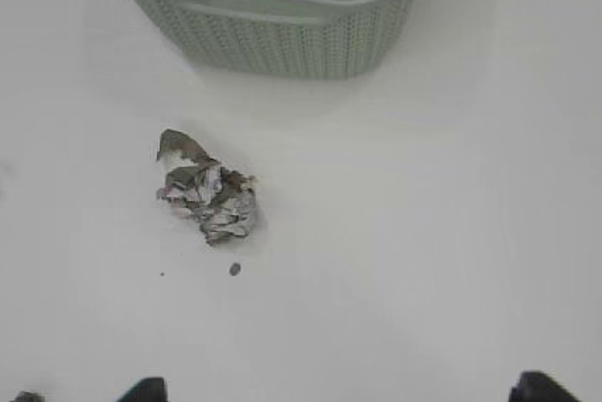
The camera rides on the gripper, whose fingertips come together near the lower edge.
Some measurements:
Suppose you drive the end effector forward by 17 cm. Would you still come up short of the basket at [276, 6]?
Yes.
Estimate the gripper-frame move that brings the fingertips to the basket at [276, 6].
Left by 2.2 cm, up by 4.4 cm, forward by 21.9 cm.
